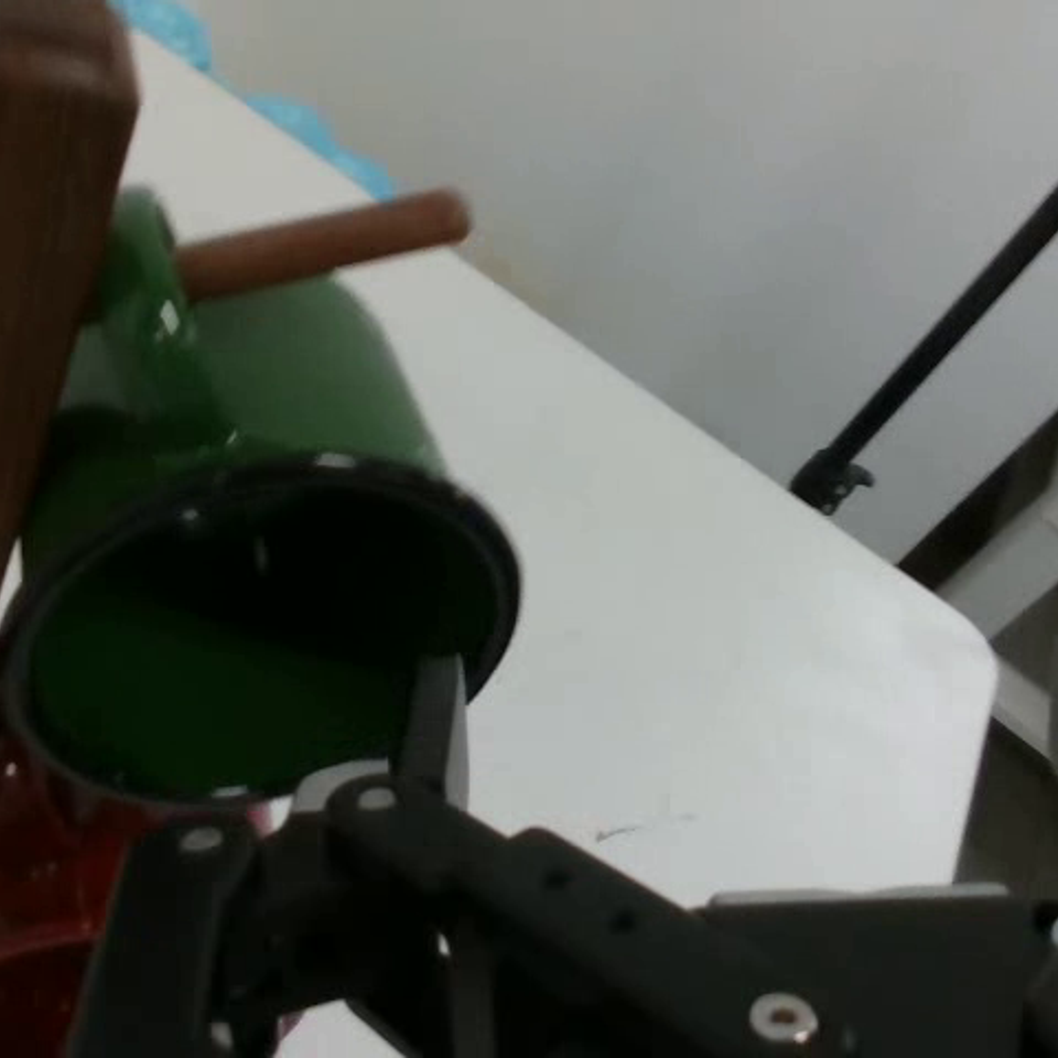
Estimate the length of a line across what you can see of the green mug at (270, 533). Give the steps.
Actual size: about 8.5 cm
Endpoints: (45, 468), (517, 605)
Size in pixels = sqrt((517 - 45)^2 + (605 - 468)^2) = 491 px
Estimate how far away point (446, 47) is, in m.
1.078
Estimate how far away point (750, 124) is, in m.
1.039
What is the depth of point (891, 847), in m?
0.613
